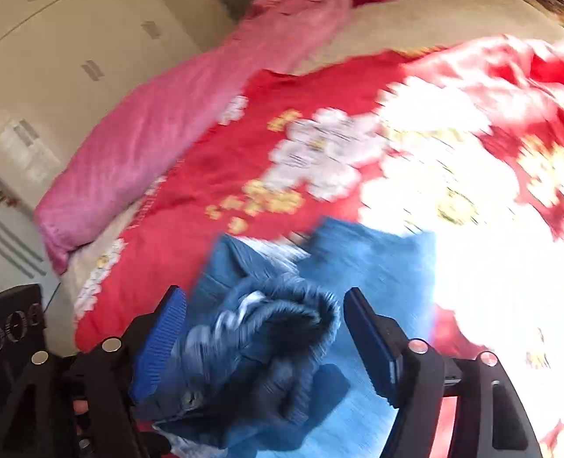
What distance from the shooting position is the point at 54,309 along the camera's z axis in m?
1.750

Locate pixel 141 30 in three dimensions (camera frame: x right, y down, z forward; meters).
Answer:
(-1.296, -1.886, 1.763)

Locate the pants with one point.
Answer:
(257,351)

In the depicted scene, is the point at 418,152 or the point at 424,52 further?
the point at 424,52

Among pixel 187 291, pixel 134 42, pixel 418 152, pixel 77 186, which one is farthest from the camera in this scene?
pixel 134 42

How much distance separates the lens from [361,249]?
0.626ft

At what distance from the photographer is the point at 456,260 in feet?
0.553

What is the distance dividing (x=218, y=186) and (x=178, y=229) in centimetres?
9.1

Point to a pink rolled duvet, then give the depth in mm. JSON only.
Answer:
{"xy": [161, 127], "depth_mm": 549}

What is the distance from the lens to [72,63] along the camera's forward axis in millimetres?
1366

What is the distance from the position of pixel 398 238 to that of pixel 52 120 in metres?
2.420

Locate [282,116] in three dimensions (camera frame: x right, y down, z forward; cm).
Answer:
(0.2, -17.1, 38.7)

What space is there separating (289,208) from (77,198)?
52.4 centimetres

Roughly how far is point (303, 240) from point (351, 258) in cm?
7.1

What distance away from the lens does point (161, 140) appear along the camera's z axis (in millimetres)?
554

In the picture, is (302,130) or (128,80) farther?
(128,80)

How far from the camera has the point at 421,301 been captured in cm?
14.7

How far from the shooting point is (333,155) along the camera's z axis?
305 mm

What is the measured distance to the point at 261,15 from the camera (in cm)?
94.6
